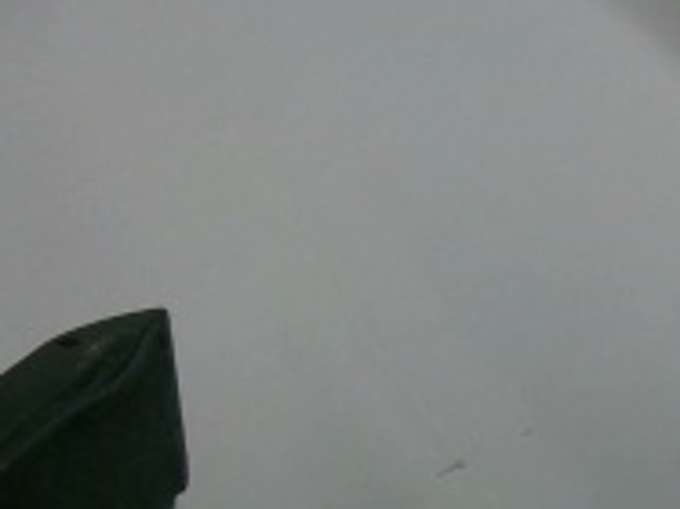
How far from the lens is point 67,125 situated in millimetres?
247

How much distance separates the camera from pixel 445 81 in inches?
9.66

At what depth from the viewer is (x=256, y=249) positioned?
0.701ft

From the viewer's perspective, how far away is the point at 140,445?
8.1 centimetres

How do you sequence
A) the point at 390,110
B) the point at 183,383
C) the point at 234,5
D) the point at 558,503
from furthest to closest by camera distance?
the point at 234,5 → the point at 390,110 → the point at 183,383 → the point at 558,503

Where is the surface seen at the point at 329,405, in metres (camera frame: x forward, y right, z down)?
(0.185, -0.002, 0.035)

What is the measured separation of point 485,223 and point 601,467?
0.240ft

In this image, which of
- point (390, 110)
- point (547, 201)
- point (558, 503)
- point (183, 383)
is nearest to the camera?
point (558, 503)

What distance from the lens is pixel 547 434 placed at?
0.173m

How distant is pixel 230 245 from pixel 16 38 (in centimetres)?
11.2

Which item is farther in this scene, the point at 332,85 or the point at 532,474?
the point at 332,85

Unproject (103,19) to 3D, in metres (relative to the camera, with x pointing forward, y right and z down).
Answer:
(0.276, -0.073, -0.075)

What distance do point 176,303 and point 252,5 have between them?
0.117 meters

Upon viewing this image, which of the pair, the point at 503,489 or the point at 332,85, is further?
the point at 332,85

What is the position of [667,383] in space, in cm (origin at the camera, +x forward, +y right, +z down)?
(17.7, 7.8, 3.1)

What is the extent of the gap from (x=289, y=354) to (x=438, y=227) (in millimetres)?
52

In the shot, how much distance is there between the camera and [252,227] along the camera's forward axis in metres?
0.218

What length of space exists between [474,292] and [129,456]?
131 mm

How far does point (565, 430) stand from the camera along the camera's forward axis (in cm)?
17.3

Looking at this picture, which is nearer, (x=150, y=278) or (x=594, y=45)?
(x=150, y=278)

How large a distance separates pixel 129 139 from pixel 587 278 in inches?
5.32

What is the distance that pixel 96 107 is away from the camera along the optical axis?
0.251 m

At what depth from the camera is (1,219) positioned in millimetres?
228
